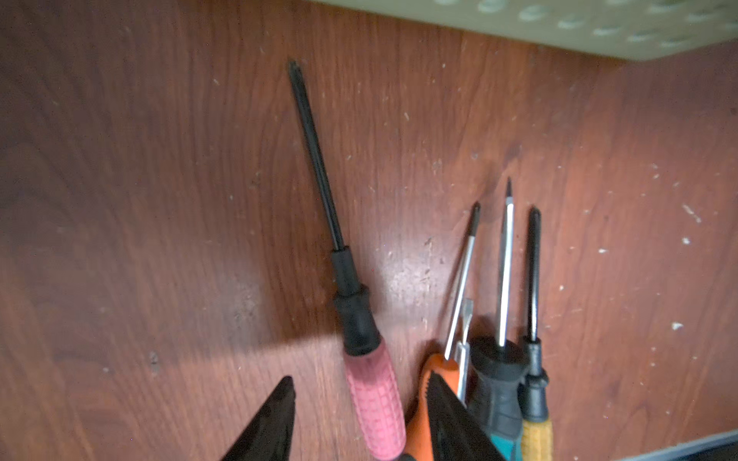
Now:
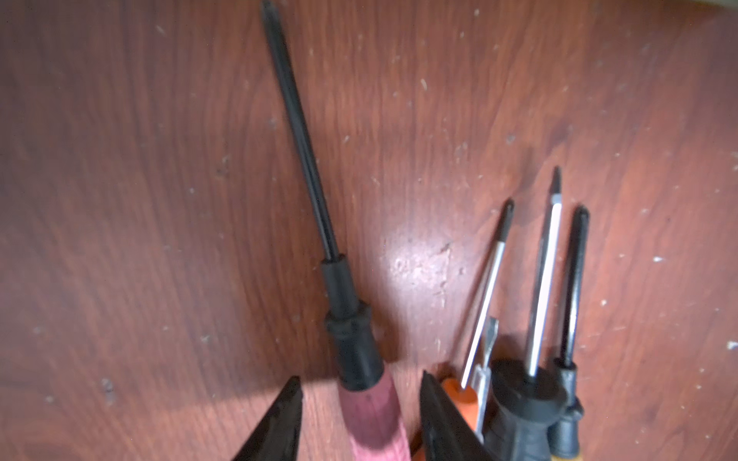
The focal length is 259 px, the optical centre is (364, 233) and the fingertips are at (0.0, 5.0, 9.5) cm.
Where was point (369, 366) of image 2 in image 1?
[368, 336]
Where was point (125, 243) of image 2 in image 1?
[178, 238]
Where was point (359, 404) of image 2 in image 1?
[361, 366]
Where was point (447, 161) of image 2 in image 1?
[427, 173]
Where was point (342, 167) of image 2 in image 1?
[346, 179]
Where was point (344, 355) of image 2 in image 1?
[347, 327]
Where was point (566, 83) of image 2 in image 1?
[514, 114]
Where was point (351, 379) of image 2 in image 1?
[353, 346]
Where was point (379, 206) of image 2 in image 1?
[375, 209]
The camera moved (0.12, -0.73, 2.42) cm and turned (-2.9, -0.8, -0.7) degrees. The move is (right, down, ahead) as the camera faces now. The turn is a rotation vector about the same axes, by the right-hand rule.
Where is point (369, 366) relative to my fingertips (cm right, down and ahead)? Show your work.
In image 1: (368, 336)
Lens distortion: small
With the camera's turn undone = (368, 336) rotated by (2.9, 0.8, 0.7) degrees = (370, 321)
Parallax in y = 321 - 366 = -45 px
Pixels from centre = 321 - 233 = 88 px
Depth = (focal length · move down - pixels from centre · move ahead) / parallax = (259 · (-0.73) - 88 · 2.42) / (-45) = (-189.07 - 212.96) / (-45) = -402.03 / (-45) = 8.9 cm
Right of the camera ≈ 0.2 cm
Down from the camera ≈ 4.3 cm
Offset = (right, down, depth) - fingertips = (0.2, 4.3, 8.9) - (0.0, 5.0, 9.5) = (0.2, -0.7, -0.6) cm
Would closing now pinch that exact spot? yes
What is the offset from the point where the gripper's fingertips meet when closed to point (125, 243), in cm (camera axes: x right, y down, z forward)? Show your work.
In image 1: (178, 238)
Lens distortion: small
With the camera's turn undone = (178, 238) rotated by (2.9, 0.8, 0.7) degrees = (183, 223)
Parallax in x = 183 - 125 = 58 px
Pixels from centre = 183 - 364 = -181 px
Depth = (focal length · move right - pixels from centre · move ahead) / parallax = (259 · 0.12 - (-181) · 2.42) / 58 = (31.08 - (-438.02)) / 58 = 469.1 / 58 = 8.1 cm
Right of the camera = (x - centre x) · depth / focal length = (125 - 364) · 8.1 / 259 = -7.5 cm
Down from the camera = (y - centre y) · depth / focal length = (243 - 233) · 8.1 / 259 = 0.3 cm
Offset = (right, down, depth) - fingertips = (-7.5, 0.3, 8.1) - (0.0, 5.0, 9.5) = (-7.5, -4.7, -1.4) cm
Would closing now pinch that exact spot? no
